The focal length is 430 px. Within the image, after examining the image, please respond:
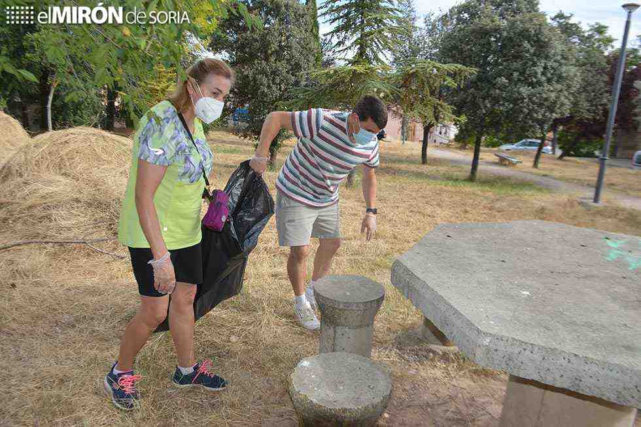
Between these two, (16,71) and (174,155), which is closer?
(16,71)

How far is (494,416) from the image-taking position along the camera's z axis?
2.77 meters

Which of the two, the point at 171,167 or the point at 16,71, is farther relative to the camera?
the point at 171,167

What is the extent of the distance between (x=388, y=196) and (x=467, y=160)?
48.6 feet

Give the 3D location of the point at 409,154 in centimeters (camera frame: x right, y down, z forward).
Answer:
(526, -349, 2512)

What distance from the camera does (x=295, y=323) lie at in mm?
3670

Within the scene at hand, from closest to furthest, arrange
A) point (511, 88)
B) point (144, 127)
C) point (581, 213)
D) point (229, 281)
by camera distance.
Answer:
point (144, 127) → point (229, 281) → point (581, 213) → point (511, 88)

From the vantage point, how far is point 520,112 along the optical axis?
44.2 ft

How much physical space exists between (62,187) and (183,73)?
15.1ft

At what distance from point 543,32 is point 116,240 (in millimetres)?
13865

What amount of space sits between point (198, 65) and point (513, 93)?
13290 millimetres

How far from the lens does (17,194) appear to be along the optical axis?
531 cm

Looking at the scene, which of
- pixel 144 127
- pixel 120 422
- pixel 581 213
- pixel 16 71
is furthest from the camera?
pixel 581 213

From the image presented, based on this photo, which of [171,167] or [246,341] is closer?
[171,167]

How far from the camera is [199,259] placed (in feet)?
7.68

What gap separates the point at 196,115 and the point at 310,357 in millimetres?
1345

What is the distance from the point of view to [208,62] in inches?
83.5

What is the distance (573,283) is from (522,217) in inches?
298

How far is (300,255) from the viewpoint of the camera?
3.34 meters

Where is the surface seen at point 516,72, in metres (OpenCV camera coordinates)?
(6.13, -4.41, 13.34)

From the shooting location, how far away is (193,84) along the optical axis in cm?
208

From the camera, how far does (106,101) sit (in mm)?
15086

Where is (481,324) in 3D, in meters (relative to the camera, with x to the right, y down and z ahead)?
(0.66, 0.46, 1.76)
